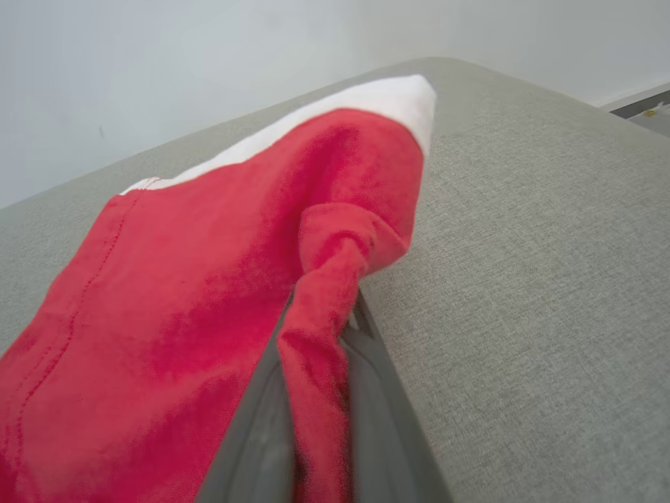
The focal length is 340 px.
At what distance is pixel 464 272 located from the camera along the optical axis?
0.171 m

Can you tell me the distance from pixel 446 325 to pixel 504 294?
3.3 cm

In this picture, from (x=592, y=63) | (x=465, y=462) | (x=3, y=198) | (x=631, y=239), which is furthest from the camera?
(x=592, y=63)

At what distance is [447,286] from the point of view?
167mm

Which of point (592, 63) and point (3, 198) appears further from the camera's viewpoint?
point (592, 63)

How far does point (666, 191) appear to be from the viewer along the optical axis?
0.188 metres

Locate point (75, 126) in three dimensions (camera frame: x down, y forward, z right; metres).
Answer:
(-0.185, 0.513, -0.385)

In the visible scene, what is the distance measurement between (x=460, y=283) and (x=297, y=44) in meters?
0.510

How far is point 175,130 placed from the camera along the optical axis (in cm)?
55.4

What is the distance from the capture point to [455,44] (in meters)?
0.598

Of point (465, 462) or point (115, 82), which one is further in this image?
point (115, 82)

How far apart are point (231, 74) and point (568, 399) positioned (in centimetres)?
57.9

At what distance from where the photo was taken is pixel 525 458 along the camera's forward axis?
110 millimetres

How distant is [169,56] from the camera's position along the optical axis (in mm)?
503

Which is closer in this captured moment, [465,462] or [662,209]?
[465,462]

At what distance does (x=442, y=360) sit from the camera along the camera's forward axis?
141 millimetres

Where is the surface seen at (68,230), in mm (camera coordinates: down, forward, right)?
(-17, 272, -212)

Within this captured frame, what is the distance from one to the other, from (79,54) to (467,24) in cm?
59.1

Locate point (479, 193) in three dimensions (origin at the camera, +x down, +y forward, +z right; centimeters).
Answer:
(-3.5, 21.0, 8.9)

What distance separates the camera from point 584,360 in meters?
0.130

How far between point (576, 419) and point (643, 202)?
0.138 m

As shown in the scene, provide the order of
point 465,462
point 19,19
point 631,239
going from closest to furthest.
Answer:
1. point 465,462
2. point 631,239
3. point 19,19

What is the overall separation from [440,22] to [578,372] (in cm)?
61.7
